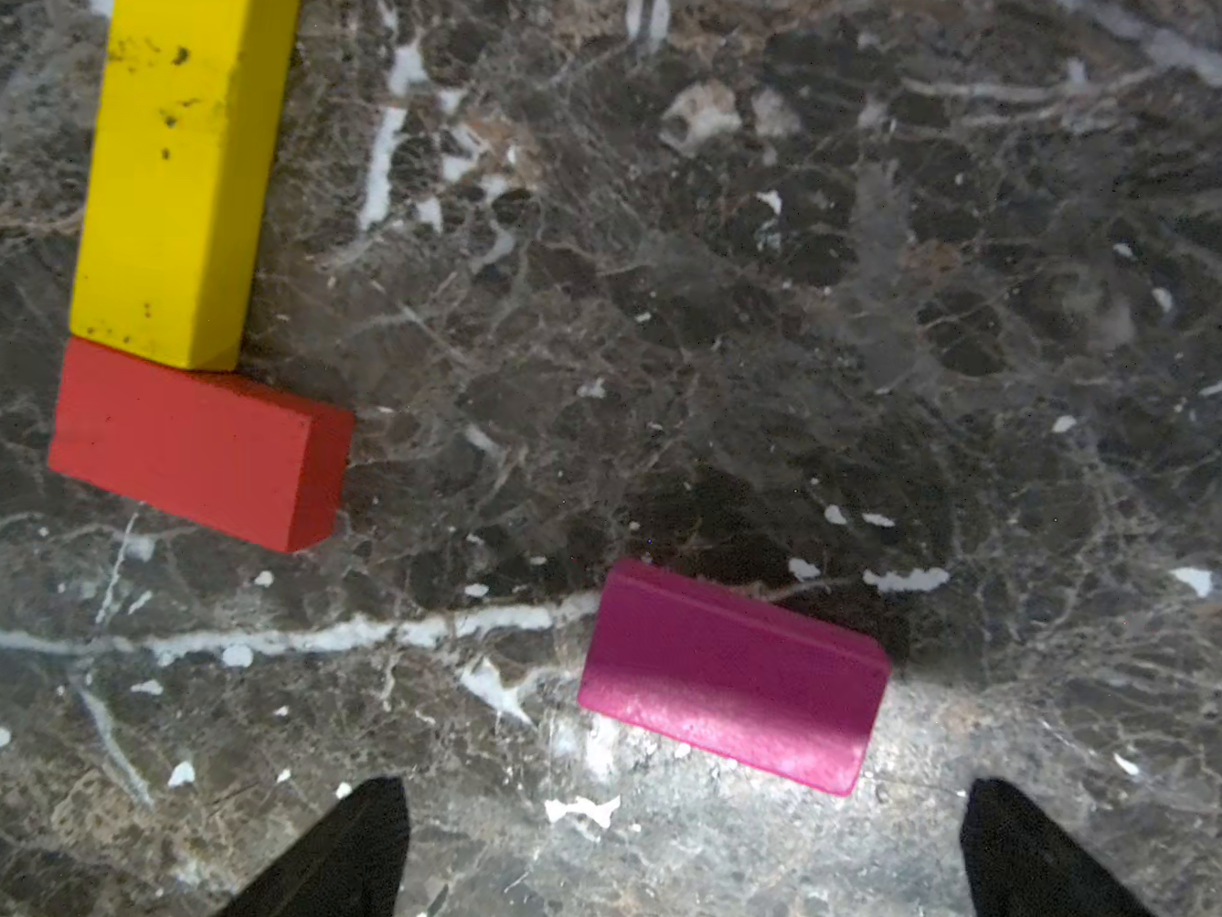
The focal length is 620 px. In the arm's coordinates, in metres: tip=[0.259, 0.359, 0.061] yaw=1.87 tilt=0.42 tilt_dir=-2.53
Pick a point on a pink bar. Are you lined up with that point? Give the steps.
Pink bar: at (732, 673)
Spot straight below the gripper: (705, 703)
Error right in the image ~ 0.006 m
Error up in the image ~ 0.006 m
Image right, in the arm's axes = (cos(yaw), sin(yaw)) = (cos(1.87), sin(1.87)) = (-0.295, 0.956)
Image up, in the arm's axes = (-sin(yaw), cos(yaw)) = (-0.956, -0.295)
Move = error right * image right + error up * image up = 0.006 * (-0.295, 0.956) + 0.006 * (-0.956, -0.295) = (-0.008, 0.004) m
Target = tip + move = (0.259, 0.359) + (-0.008, 0.004) = (0.251, 0.363) m
Distance to move = sqrt((-0.008)**2 + 0.004**2) = 0.009 m
Lined up (within 0.02 m)? 0.009 < 0.02, so yes
